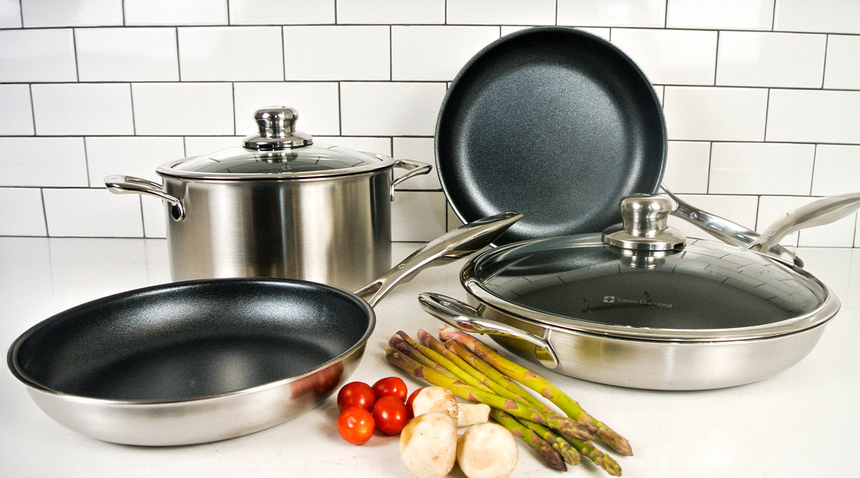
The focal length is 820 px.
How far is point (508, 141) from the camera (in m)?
1.015
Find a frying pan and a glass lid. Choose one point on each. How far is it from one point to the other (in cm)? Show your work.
Frying pan: at (210, 350), depth ≈ 68.8 cm
Glass lid: at (650, 288), depth ≈ 64.5 cm
Gap across the image ≈ 36.1 cm
Depth gap = 68.8 - 64.5 = 4.3 cm
Straight-line distance = √(gap across the image² + depth gap²) = √(36.1² + 4.3²) = 36.4 cm
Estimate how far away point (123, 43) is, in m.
1.087
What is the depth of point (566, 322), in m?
0.609
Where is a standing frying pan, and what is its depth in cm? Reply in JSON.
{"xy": [550, 133], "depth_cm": 101.4}
